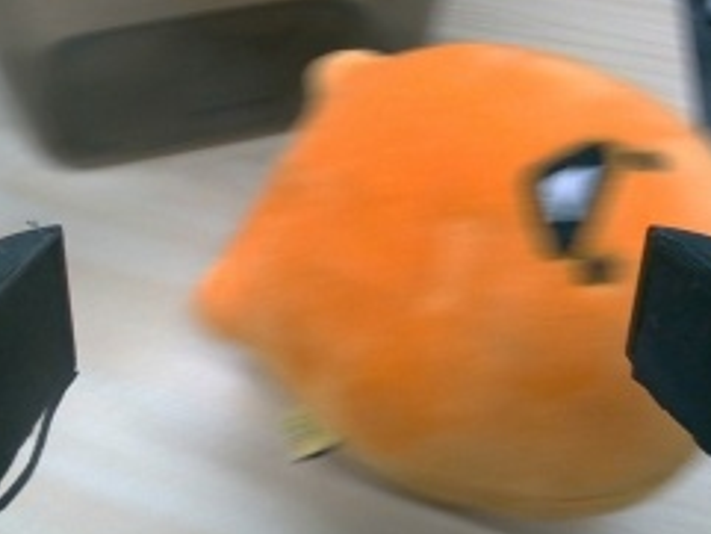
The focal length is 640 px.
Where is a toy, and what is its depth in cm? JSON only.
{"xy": [497, 284], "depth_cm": 13.4}
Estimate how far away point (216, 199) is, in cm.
29.0
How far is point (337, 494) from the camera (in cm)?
20.1
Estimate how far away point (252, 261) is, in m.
0.178
